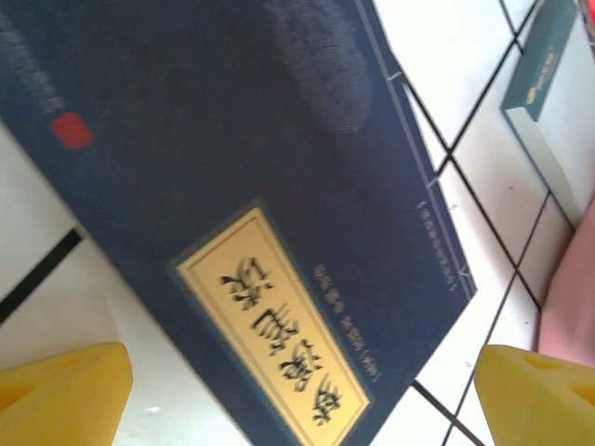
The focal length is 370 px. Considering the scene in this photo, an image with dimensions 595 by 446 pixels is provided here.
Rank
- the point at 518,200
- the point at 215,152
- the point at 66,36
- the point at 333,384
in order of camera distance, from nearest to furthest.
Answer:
the point at 66,36, the point at 215,152, the point at 333,384, the point at 518,200

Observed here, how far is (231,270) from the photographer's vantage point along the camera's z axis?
0.354 ft

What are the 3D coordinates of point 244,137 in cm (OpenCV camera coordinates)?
(-1.5, -2.6, 10.9)

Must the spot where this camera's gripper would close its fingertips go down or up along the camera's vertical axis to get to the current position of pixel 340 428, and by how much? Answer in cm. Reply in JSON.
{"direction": "down", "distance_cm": 4.2}

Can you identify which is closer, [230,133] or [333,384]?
[230,133]

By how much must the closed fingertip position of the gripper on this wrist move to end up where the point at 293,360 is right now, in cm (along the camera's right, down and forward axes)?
(-0.2, 1.1, 2.9)

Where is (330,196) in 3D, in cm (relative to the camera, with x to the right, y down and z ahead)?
(1.2, -1.0, 12.9)

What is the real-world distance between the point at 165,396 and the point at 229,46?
10.3 centimetres

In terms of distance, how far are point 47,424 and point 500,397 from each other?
9.3 centimetres

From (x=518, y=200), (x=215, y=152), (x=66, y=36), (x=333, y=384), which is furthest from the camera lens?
(x=518, y=200)

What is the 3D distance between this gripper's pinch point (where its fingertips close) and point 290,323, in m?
0.028

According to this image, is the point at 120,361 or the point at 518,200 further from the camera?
the point at 518,200

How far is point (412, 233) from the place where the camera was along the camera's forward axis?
0.514 ft

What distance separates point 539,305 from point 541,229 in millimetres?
53

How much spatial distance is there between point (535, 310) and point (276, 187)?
0.741 ft

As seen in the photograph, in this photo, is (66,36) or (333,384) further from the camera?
(333,384)

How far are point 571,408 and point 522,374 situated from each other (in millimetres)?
12

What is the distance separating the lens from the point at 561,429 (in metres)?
0.065

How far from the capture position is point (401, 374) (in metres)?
0.156

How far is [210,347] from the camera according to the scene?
10.5cm

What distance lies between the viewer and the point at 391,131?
147 millimetres

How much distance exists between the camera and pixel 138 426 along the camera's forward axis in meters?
0.103

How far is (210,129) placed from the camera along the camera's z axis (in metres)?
0.103

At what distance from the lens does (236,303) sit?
10.9 centimetres

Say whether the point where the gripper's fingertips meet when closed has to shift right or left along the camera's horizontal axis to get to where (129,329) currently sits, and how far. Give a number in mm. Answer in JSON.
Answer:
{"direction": "left", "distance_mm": 47}

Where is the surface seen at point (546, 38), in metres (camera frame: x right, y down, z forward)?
(0.148, -0.110, 0.215)
